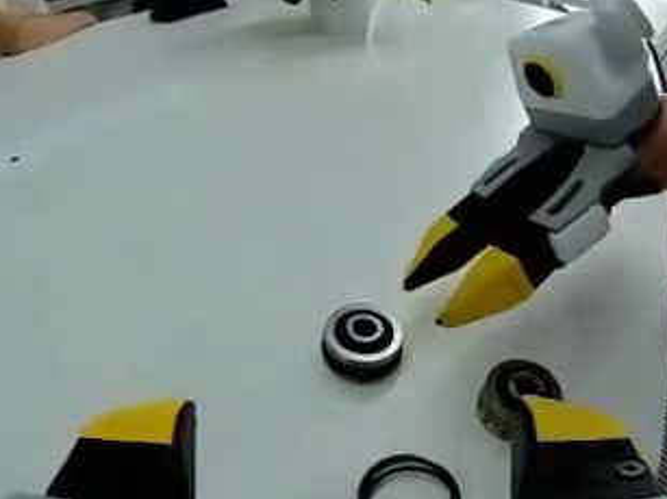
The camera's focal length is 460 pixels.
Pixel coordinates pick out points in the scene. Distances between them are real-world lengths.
As the crow flies, point <246, 298> to point <502, 11> is one hundred forty-one centimetres.
Point <502, 11> appears at a camera distance of one hundred twenty-eight centimetres.
In this photo, of point <246, 298> and point <74, 64>, the one closer to the camera is point <246, 298>.
In this image, the depth of point <431, 372> is roughly twenty-four centimetres.
Between point <203, 131> and point <431, 372>, the distance is thirty-five centimetres.
